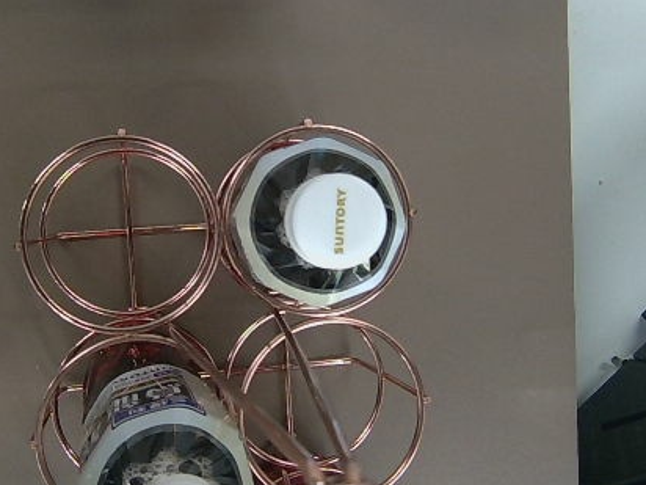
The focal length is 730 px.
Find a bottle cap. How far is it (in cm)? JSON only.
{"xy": [336, 215], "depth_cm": 22.5}
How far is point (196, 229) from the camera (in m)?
0.434
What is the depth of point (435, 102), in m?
0.455
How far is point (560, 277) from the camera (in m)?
0.465
